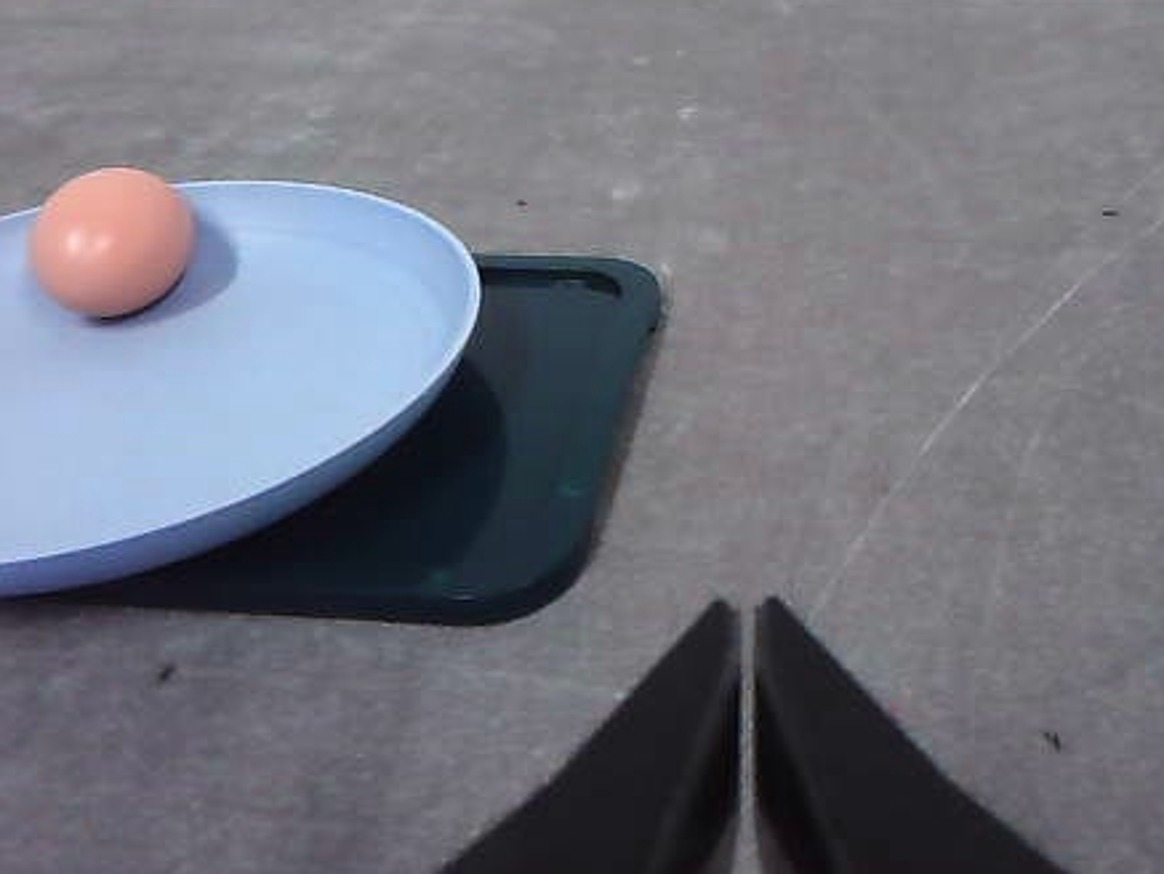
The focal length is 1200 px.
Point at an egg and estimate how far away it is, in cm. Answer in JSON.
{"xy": [113, 235], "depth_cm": 36.6}
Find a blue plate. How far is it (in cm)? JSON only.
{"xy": [59, 448], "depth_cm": 33.0}
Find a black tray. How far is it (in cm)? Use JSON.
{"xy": [467, 528], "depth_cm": 30.5}
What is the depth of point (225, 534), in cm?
27.4
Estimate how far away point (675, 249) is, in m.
0.438
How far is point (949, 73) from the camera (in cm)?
58.2
